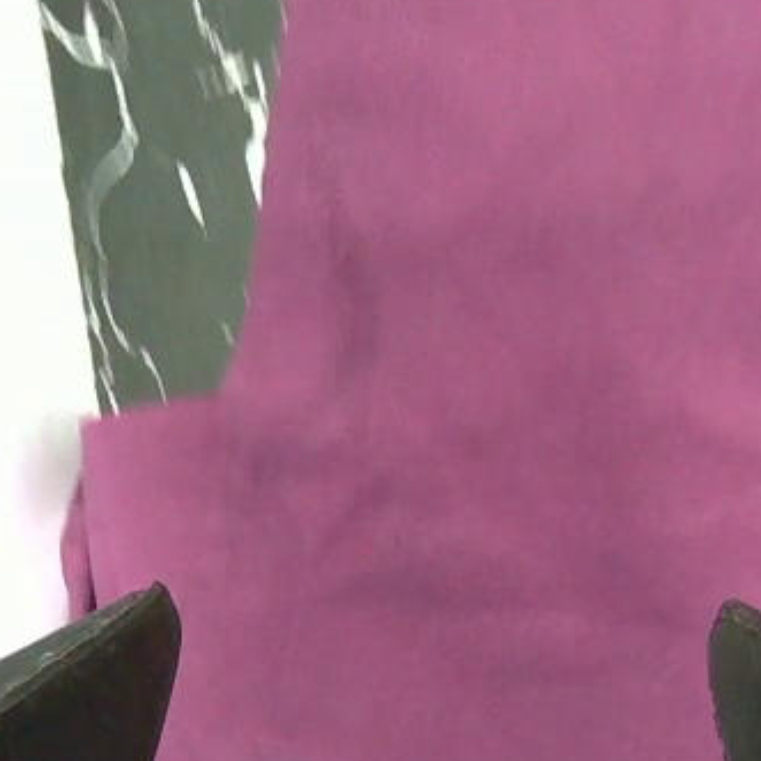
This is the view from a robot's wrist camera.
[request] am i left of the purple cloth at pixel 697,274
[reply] yes
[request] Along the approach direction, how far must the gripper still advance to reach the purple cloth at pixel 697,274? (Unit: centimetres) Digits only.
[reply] 7
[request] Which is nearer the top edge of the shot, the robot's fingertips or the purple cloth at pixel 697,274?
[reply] the purple cloth at pixel 697,274
